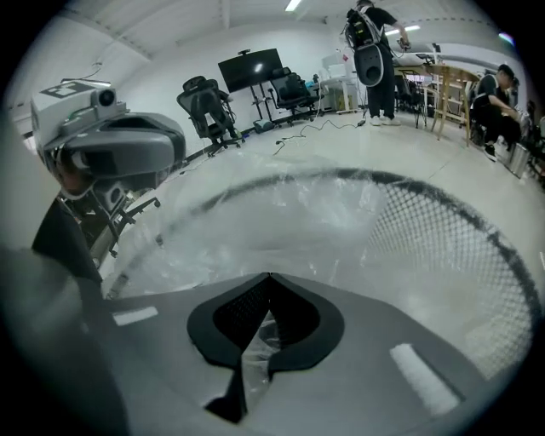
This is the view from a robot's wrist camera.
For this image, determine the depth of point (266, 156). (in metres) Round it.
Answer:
1.01 metres
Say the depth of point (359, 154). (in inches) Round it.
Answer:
25 inches
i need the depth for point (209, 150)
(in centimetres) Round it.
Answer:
286 centimetres
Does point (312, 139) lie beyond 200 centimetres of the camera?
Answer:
No
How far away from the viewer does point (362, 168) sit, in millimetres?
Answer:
525 millimetres
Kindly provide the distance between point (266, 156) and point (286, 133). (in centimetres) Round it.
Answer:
92 centimetres
